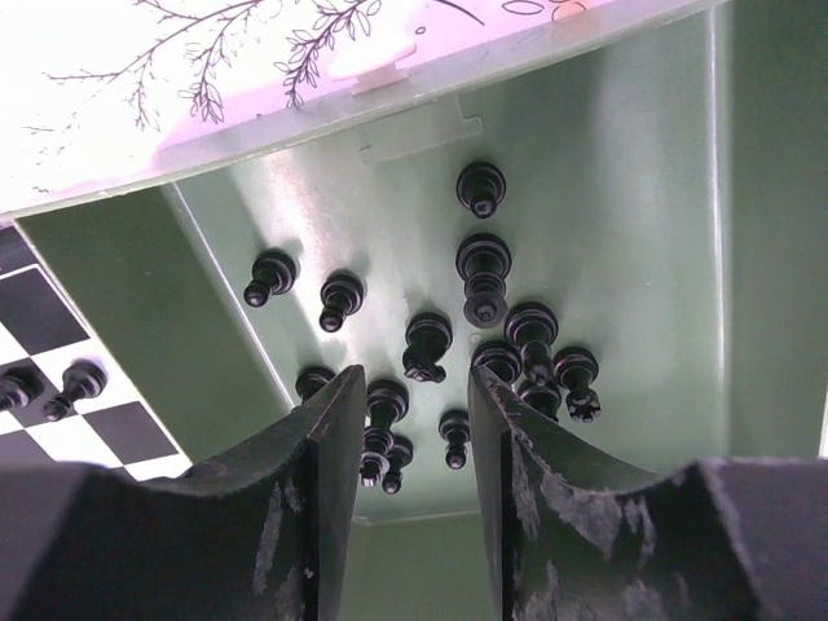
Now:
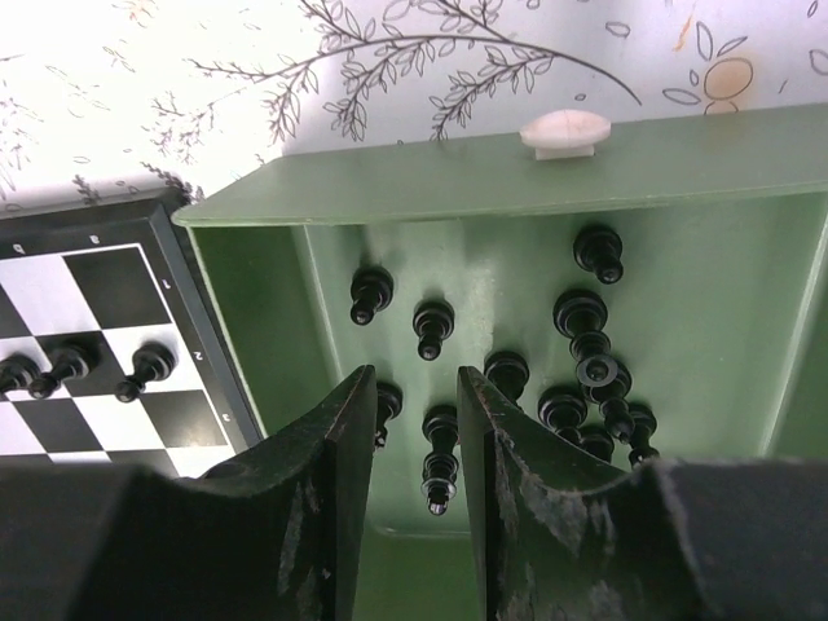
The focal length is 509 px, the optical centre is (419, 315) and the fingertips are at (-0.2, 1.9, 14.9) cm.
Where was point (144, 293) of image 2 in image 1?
[58, 312]
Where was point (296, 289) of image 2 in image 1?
[196, 283]
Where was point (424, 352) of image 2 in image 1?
[325, 324]
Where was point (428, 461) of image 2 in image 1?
[365, 436]
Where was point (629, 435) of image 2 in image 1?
[548, 377]
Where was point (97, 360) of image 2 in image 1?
[37, 388]
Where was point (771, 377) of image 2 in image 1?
[706, 291]
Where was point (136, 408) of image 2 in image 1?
[85, 428]
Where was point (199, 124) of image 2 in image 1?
[69, 136]
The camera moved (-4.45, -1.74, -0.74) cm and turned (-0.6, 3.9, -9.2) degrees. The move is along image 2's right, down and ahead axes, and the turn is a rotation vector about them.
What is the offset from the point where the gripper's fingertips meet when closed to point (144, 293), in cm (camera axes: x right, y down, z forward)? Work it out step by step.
In image 1: (58, 312)
Lens distortion: small
Corrected for the turn = (58, 312) rotated by (0.6, -3.9, 9.2) degrees = (9, 243)
Parallax in x = 9 - 144 = -135 px
Pixels from centre = 9 - 419 = -410 px
Depth = (focal length * move right - pixels from centre * move ahead) / parallax = (509 * (-4.45) - (-410) * (-0.74)) / (-135) = (-2265.05 - 303.4) / (-135) = -2568.45 / (-135) = 19.0 cm
Right of the camera: about -10.4 cm
Down from the camera: about -0.9 cm
From the fingertips = (right, down, depth) - fingertips = (-10.4, -0.9, 19.0) - (-0.2, 1.9, 14.9) = (-10.2, -2.8, 4.1) cm
Is that point where the fingertips would close? no
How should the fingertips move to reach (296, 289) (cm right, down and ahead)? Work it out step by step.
In image 1: (196, 283)
Lens distortion: small
Corrected for the turn = (196, 283) rotated by (0.6, -3.9, 9.2) degrees = (162, 237)
Parallax in x = 162 - 296 = -134 px
Pixels from centre = 162 - 419 = -257 px
Depth = (focal length * move right - pixels from centre * move ahead) / parallax = (509 * (-4.45) - (-257) * (-0.74)) / (-134) = (-2265.05 - 190.18) / (-134) = -2455.23 / (-134) = 18.3 cm
Right of the camera = (x - centre x) * depth / focal length = (296 - 419) * 18.3 / 509 = -4.4 cm
Down from the camera = (y - centre y) * depth / focal length = (289 - 315) * 18.3 / 509 = -0.9 cm
From the fingertips = (right, down, depth) - fingertips = (-4.4, -0.9, 18.3) - (-0.2, 1.9, 14.9) = (-4.2, -2.8, 3.4) cm
Is that point where the fingertips would close? no
